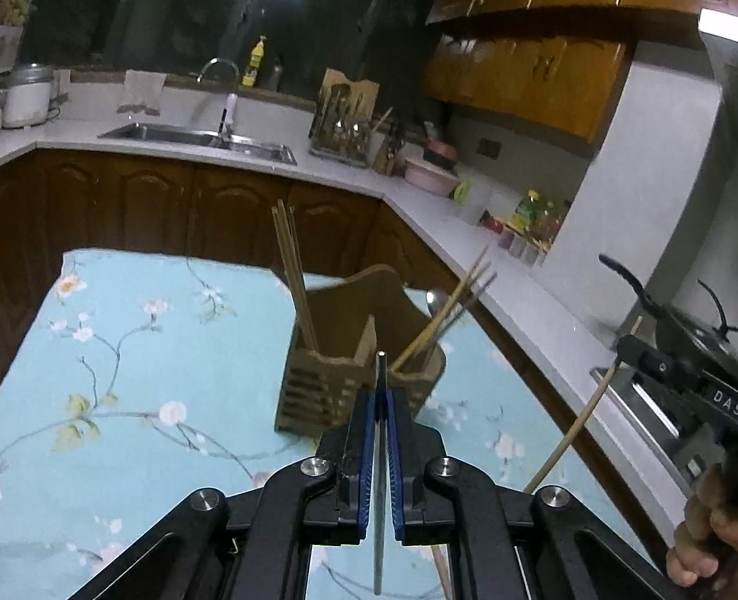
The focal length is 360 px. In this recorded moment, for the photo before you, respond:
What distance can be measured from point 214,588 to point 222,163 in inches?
50.21

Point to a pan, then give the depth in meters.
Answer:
[678, 322], 0.528 meters

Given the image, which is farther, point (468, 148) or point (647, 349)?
point (468, 148)

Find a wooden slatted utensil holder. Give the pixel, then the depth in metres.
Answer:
(356, 371), 0.322 metres

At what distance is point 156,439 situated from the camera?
290mm

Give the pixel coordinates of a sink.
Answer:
(203, 137)

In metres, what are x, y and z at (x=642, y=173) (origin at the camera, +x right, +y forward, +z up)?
(0.710, 0.691, 0.338)

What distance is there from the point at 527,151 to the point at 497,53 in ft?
1.519

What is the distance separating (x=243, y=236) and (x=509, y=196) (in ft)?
3.728

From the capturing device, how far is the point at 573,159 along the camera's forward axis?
1.151 m

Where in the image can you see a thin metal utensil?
(378,507)

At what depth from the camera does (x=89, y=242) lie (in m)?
1.075

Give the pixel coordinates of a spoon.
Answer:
(436, 298)

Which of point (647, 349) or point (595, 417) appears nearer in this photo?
point (647, 349)

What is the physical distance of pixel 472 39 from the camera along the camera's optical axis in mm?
1327

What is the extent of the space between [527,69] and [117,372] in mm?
1433

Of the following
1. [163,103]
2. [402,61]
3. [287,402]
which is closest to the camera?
[287,402]

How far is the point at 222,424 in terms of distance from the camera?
339 mm

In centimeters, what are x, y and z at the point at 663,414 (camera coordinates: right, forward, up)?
(60.9, 52.6, -23.5)

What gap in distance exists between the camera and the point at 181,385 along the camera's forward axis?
359 mm

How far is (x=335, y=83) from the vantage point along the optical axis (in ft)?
4.631

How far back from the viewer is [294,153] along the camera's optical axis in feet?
4.879

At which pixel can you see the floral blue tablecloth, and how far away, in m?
[122,391], 0.315 m
